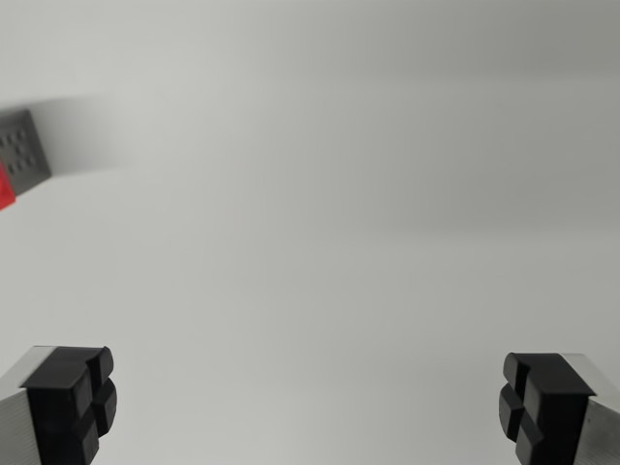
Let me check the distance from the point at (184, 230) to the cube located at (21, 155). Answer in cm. 12.8 cm.
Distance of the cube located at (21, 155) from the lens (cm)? 36.1 cm.
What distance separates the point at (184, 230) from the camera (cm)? 40.9 cm.
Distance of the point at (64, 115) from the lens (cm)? 37.7 cm.
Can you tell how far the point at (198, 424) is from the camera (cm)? 48.3 cm.
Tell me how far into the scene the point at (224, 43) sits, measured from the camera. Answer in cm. 35.8 cm.
